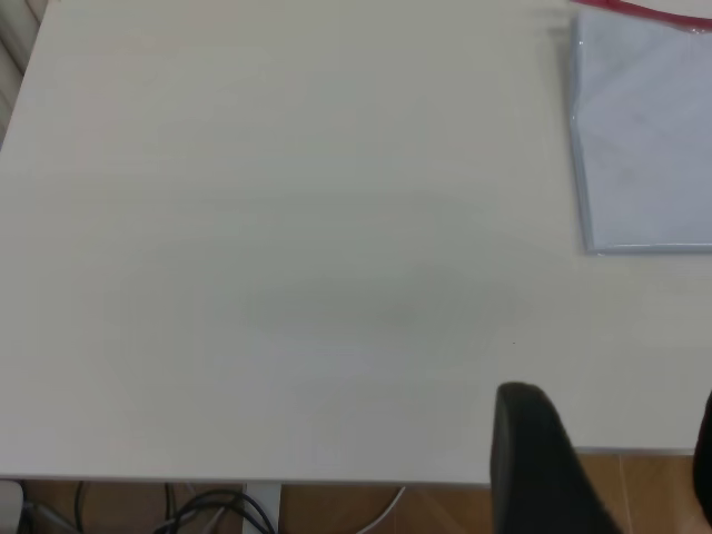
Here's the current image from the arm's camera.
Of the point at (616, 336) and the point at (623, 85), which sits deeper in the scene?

The point at (623, 85)

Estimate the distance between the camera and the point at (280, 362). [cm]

48.7cm

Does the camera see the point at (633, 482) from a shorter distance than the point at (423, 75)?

Nope

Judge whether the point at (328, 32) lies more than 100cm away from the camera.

Nope

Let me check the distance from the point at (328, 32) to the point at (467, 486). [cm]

41.0cm

